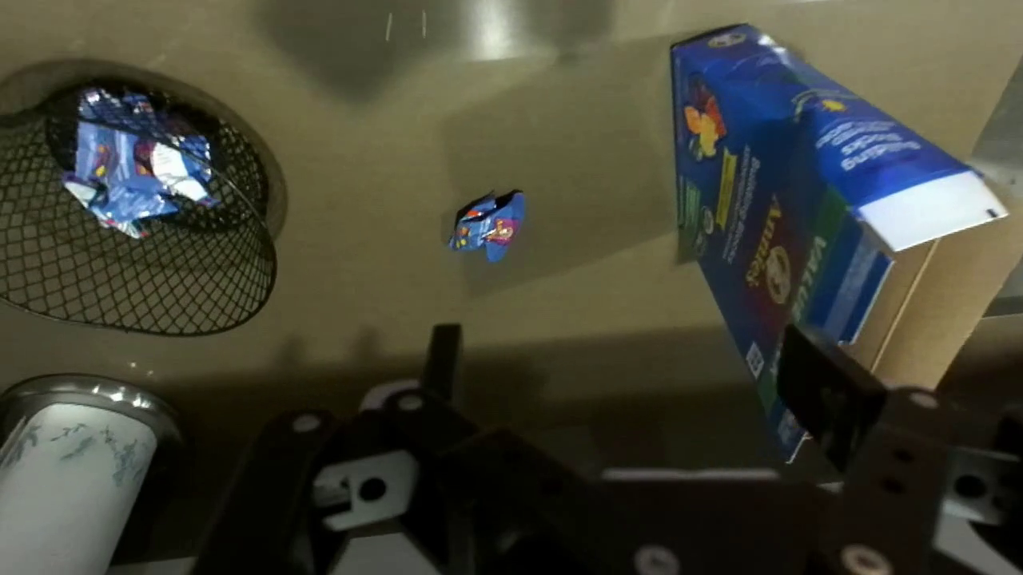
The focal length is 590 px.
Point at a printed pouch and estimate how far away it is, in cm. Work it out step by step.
Pixel: (487, 228)
Opposite edges: (458, 211), (518, 230)
Size in the image = sqrt((518 - 458)^2 + (230 - 211)^2) = 63 px
Physical size ≈ 5.6 cm
Distance = focal length * physical size / size in the image = 590 * 5.6 / 63 = 52.4 cm
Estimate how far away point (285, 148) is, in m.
0.455
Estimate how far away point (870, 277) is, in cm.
26.1
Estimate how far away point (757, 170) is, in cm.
37.9
